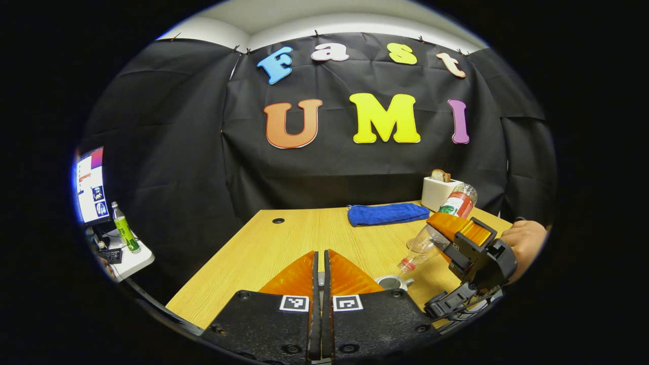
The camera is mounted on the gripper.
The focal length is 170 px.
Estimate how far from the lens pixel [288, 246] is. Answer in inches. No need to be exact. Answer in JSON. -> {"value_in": 17}
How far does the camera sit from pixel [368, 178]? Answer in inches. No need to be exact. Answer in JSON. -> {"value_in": 28}
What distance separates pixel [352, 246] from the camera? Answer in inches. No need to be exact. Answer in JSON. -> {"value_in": 17}
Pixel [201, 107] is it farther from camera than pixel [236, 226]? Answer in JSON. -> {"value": false}
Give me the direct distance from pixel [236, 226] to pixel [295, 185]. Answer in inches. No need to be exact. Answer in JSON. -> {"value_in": 18}
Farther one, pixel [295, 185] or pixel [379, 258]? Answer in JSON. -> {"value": "pixel [295, 185]"}
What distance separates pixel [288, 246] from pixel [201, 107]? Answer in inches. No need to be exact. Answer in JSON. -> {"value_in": 34}
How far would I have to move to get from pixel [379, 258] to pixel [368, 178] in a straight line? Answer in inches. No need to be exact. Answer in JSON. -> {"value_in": 18}
